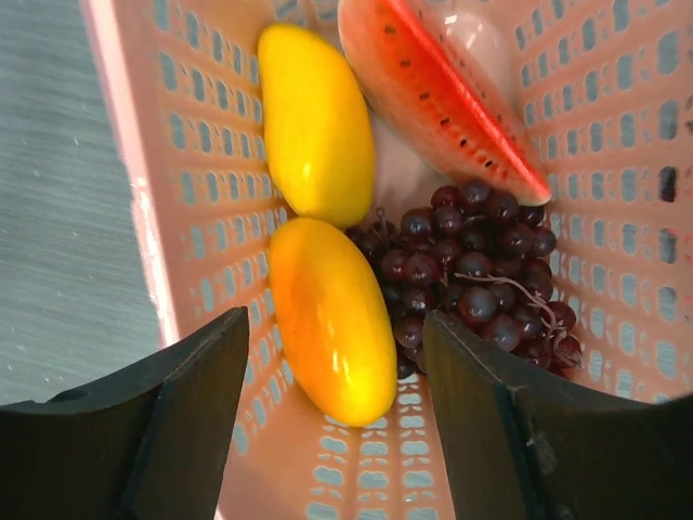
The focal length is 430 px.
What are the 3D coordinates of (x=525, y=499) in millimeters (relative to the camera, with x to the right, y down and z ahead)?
(31, 40, 71)

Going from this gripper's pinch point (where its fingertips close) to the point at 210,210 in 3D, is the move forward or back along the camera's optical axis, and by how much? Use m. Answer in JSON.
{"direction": "forward", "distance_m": 0.036}

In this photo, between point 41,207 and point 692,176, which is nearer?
point 692,176

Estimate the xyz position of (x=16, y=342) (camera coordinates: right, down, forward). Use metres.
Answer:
(-0.273, 0.066, 0.354)

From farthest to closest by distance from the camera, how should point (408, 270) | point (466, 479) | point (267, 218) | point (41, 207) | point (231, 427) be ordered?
point (41, 207) → point (267, 218) → point (408, 270) → point (231, 427) → point (466, 479)

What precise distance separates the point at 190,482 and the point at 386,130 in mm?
247

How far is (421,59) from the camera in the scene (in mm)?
209

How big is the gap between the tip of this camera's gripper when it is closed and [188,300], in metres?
0.058

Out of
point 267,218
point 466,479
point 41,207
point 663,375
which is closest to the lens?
point 466,479

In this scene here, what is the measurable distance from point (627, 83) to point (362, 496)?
8.29 inches

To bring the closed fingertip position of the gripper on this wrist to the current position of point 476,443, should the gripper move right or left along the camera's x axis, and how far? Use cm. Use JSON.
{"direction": "right", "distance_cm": 3.2}

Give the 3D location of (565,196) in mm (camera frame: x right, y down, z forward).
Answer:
(120, -36, 226)

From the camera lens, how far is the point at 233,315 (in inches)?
5.22

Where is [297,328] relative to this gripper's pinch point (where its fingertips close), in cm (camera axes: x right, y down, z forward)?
(-2.1, 1.6, 7.9)

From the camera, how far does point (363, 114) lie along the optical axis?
24.7 centimetres

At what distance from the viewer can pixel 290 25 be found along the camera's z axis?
0.776 feet

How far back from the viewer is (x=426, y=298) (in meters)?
0.229

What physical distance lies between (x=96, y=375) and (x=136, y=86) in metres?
0.293

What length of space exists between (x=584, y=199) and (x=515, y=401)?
0.565 feet

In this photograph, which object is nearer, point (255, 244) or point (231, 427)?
point (231, 427)

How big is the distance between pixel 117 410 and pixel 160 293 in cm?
9.4

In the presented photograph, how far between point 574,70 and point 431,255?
111mm

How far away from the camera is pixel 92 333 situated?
34.6cm

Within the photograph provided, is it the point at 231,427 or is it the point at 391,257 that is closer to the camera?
the point at 231,427

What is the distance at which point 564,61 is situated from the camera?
206 mm

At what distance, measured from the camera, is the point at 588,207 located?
0.205 metres

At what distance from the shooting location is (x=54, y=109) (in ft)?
1.031
